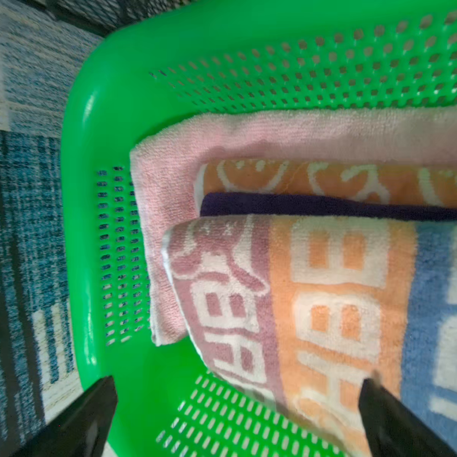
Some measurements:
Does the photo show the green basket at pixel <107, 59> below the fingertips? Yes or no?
No
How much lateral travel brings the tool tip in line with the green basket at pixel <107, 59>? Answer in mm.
Left: 70 millimeters
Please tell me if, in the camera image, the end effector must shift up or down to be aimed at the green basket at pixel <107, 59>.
Up
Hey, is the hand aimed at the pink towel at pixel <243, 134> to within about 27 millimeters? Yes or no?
No
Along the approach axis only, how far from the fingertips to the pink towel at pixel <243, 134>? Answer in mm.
Roughly 119 millimeters
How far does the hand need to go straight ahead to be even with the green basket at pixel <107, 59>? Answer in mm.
Roughly 106 millimeters
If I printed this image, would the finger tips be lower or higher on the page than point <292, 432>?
Higher
